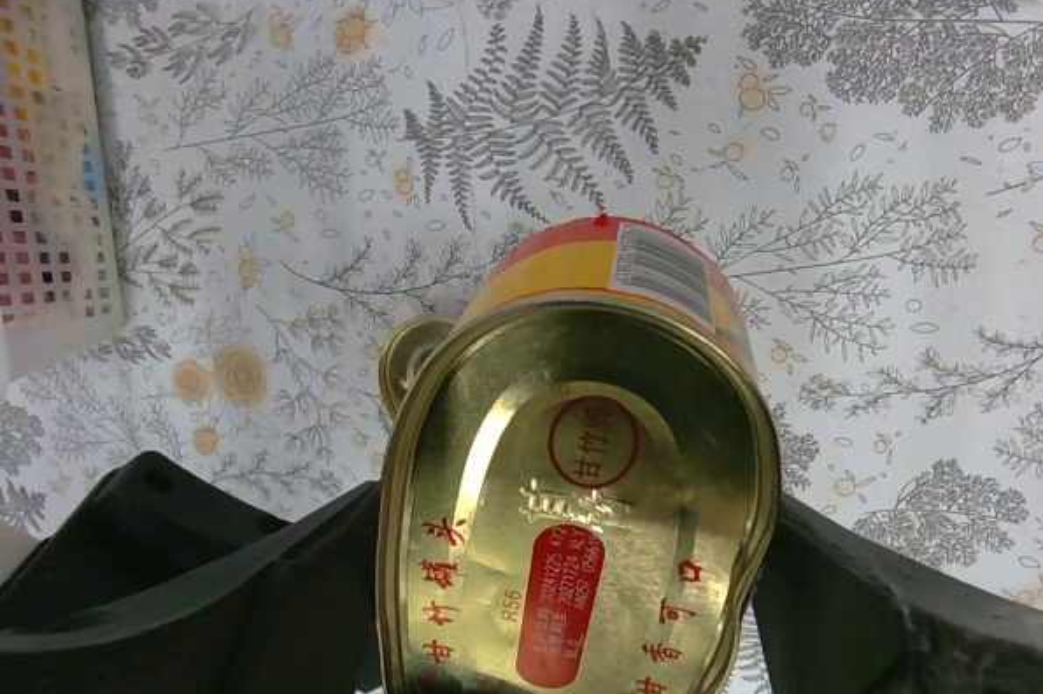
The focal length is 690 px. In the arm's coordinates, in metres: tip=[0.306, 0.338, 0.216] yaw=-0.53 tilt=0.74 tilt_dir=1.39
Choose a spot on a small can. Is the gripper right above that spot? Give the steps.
Small can: at (582, 477)
Going straight down, the gripper lands at: (564, 493)
Error right in the image ≈ 0.010 m
Error up in the image ≈ 0.009 m
Image right, in the arm's axes = (cos(yaw), sin(yaw)) = (cos(-0.53), sin(-0.53)) = (0.863, -0.506)
Image up, in the arm's axes = (-sin(yaw), cos(yaw)) = (0.506, 0.863)
Move = error right × image right + error up × image up = 0.010 × (0.863, -0.506) + 0.009 × (0.506, 0.863) = (0.013, 0.003) m
Goal = tip + move = (0.306, 0.338) + (0.013, 0.003) = (0.319, 0.341) m
Distance to move = √(0.013² + 0.003²) = 0.013 m
Lined up (within 0.02 m)? 0.013 < 0.02, so yes
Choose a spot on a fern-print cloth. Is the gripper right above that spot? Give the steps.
Fern-print cloth: at (889, 153)
Going straight down, the gripper lands at: (564, 493)
Error right in the image ≈ 0.082 m
Error up in the image ≈ 0.099 m
Image right, in the arm's axes = (cos(yaw), sin(yaw)) = (cos(-0.53), sin(-0.53)) = (0.863, -0.506)
Image up, in the arm's axes = (-sin(yaw), cos(yaw)) = (0.506, 0.863)
Move = error right × image right + error up × image up = 0.082 × (0.863, -0.506) + 0.099 × (0.506, 0.863) = (0.121, 0.044) m
Goal = tip + move = (0.306, 0.338) + (0.121, 0.044) = (0.427, 0.382) m
Distance to move = √(0.121² + 0.044²) = 0.129 m
Lined up (within 0.02 m)? 0.129 ≥ 0.02, so no
